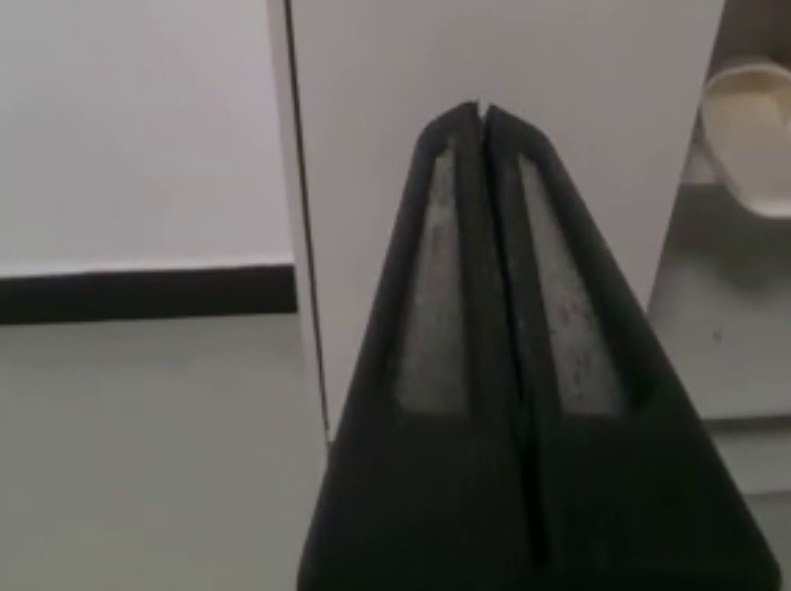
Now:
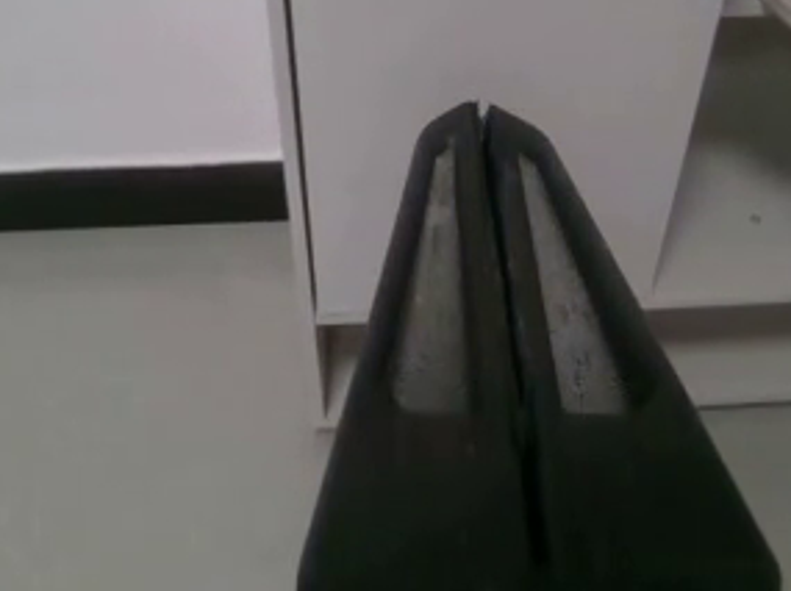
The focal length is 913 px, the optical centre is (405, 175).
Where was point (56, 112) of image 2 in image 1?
[89, 223]
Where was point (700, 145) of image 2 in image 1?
[674, 253]
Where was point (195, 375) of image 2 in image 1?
[216, 466]
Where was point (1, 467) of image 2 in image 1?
[45, 555]
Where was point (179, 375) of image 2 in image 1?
[201, 466]
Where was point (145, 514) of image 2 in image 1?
out of view
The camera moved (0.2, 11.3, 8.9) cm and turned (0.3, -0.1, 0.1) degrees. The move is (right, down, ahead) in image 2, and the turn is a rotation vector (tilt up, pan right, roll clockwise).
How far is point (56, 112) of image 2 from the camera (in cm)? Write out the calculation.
Match in image 1: (89, 223)
Lens distortion: small
Without the rotation = (89, 223) rotated by (-0.3, 0.1, -0.1) degrees = (91, 228)
Parallax in y = 228 - 112 = 116 px
Pixels from centre = 228 - 175 = 53 px
Depth = (focal length · move down - pixels from centre · move ahead) / parallax = (913 · 11.3 - 53 · 8.9) / 116 = (10316.9 - 471.7) / 116 = 9845.2 / 116 = 84.9 cm
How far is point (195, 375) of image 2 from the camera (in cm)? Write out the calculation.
Match in image 1: (216, 466)
Lens distortion: small
Without the rotation = (216, 466) rotated by (-0.3, 0.1, -0.1) degrees = (218, 471)
Parallax in y = 471 - 375 = 96 px
Pixels from centre = 471 - 175 = 296 px
Depth = (focal length · move down - pixels from centre · move ahead) / parallax = (913 · 11.3 - 296 · 8.9) / 96 = (10316.9 - 2634.4) / 96 = 7682.5 / 96 = 80.0 cm
